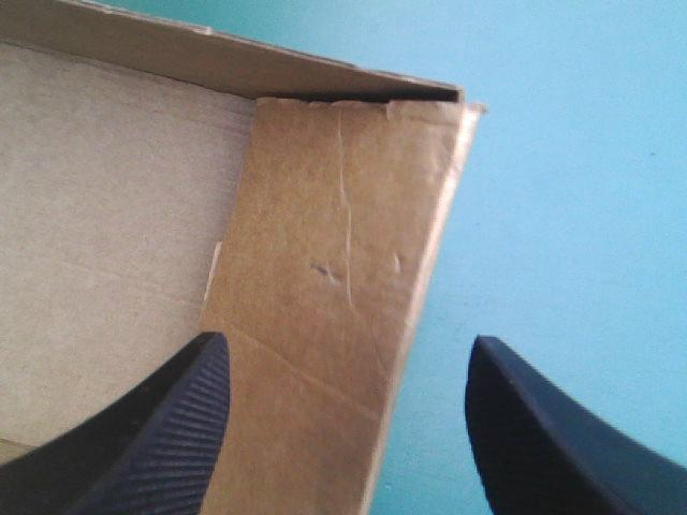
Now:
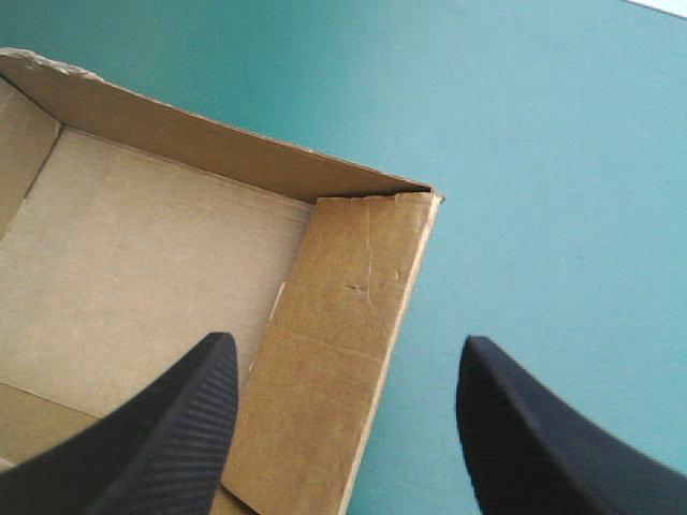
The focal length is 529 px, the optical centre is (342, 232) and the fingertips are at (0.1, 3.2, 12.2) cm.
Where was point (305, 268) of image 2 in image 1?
[247, 223]
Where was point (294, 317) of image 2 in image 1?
[237, 303]
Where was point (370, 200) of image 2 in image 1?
[343, 108]
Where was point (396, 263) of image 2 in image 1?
[395, 240]
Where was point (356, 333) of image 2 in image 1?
[332, 356]
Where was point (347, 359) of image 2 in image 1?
[320, 399]
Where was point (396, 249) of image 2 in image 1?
[394, 212]
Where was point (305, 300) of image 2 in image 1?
[251, 279]
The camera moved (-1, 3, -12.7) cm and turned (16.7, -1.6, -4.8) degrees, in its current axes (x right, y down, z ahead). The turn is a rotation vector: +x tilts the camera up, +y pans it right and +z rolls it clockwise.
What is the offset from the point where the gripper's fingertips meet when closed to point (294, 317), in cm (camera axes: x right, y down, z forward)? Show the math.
Match in image 1: (237, 303)
Lens distortion: small
With the camera's turn undone = (237, 303) rotated by (-16.7, 1.6, 4.8) degrees = (231, 461)
Disparity in y = 461 - 317 = 144 px
Pixels from centre = 461 - 232 = 229 px
Depth = (focal length * move down - pixels from centre * move ahead) / disparity = (529 * 3 - 229 * (-12.7)) / 144 = (1587 - (-2908.3)) / 144 = 4495.3 / 144 = 31.2 cm
Right of the camera = (x - centre x) * depth / focal length = (294 - 342) * 31.2 / 529 = -2.8 cm
Down from the camera = (y - centre y) * depth / focal length = (317 - 232) * 31.2 / 529 = 5.0 cm
Offset = (right, down, depth) - fingertips = (-2.8, 5.0, 31.2) - (0.1, 3.2, 12.2) = (-2.9, 1.8, 19.0) cm
Would closing now pinch that exact spot? no
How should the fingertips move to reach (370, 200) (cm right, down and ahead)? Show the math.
Match in image 1: (343, 108)
Lens distortion: small
With the camera's turn undone = (343, 108) rotated by (-16.7, 1.6, 4.8) degrees = (361, 265)
Disparity in y = 265 - 200 = 65 px
Pixels from centre = 265 - 232 = 33 px
Depth = (focal length * move down - pixels from centre * move ahead) / disparity = (529 * 3 - 33 * (-12.7)) / 65 = (1587 - (-419.1)) / 65 = 2006.1 / 65 = 30.9 cm
Right of the camera = (x - centre x) * depth / focal length = (370 - 342) * 30.9 / 529 = 1.6 cm
Down from the camera = (y - centre y) * depth / focal length = (200 - 232) * 30.9 / 529 = -1.9 cm
Offset = (right, down, depth) - fingertips = (1.6, -1.9, 30.9) - (0.1, 3.2, 12.2) = (1.5, -5.1, 18.7) cm
Would closing now pinch that exact spot? no
